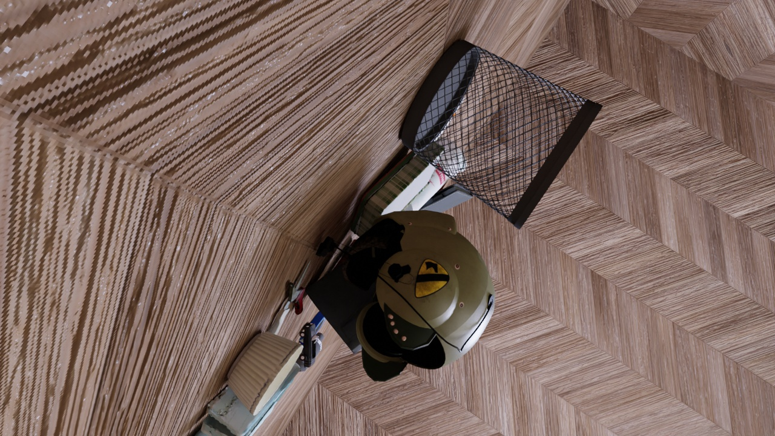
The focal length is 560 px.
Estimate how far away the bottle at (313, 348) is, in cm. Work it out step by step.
Opposite edges: (322, 333), (300, 370)
Physical size ≈ 10.4 cm
Apparent size = √((322 − 300)² + (370 − 333)²) = 43 px
Distance = focal length × physical size ÷ apparent size = 560 × 10.4 ÷ 43 = 135.4 cm
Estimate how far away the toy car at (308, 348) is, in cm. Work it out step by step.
Opposite edges: (307, 322), (309, 367)
Physical size ≈ 9.6 cm
Apparent size = √((309 − 307)² + (367 − 322)²) = 45 px
Distance = focal length × physical size ÷ apparent size = 560 × 9.6 ÷ 45 = 119.5 cm
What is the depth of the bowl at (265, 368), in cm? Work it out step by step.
Opposite edges: (297, 342), (249, 412)
Physical size ≈ 12.1 cm
Apparent size = √((297 − 249)² + (412 − 342)²) = 85 px
Distance = focal length × physical size ÷ apparent size = 560 × 12.1 ÷ 85 = 79.7 cm
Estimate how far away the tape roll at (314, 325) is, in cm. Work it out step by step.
Opposite edges: (324, 316), (299, 341)
Physical size ≈ 8.1 cm
Apparent size = √((324 − 299)² + (341 − 316)²) = 35 px
Distance = focal length × physical size ÷ apparent size = 560 × 8.1 ÷ 35 = 129.6 cm
